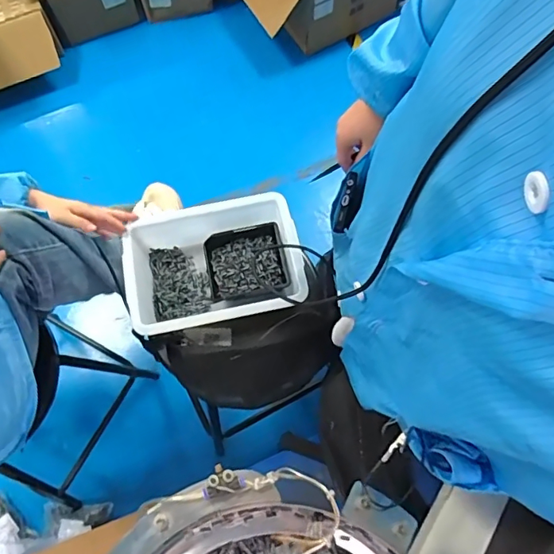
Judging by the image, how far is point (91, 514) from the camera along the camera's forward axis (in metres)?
1.108

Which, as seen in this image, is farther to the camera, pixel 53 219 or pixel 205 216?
pixel 205 216

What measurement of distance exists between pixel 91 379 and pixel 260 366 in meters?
0.649

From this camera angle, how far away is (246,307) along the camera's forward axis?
2.462 feet

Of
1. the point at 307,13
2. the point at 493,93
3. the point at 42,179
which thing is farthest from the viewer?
the point at 42,179

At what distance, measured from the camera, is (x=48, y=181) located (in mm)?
1534

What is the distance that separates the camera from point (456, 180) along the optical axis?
28.9 cm

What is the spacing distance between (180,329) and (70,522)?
671mm

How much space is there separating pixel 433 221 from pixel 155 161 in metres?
1.386

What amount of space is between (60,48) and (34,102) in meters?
0.216

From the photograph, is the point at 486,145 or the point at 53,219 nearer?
the point at 486,145

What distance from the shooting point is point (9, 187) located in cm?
70.6

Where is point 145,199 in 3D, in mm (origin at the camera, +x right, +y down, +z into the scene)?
(-275, -162, 1002)

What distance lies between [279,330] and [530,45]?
0.571 metres

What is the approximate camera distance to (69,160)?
153.4 cm

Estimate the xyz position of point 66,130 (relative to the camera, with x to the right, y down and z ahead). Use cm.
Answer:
(-67.9, -47.1, 152.2)

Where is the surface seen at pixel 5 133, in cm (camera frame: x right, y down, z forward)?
(-85.4, -45.1, 147.9)

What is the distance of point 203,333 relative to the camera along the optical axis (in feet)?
2.529

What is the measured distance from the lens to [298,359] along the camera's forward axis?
782 mm

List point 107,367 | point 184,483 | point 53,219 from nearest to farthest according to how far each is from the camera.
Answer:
point 53,219
point 107,367
point 184,483

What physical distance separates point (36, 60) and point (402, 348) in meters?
1.621

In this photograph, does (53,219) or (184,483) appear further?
(184,483)

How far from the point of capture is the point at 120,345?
129.3 centimetres
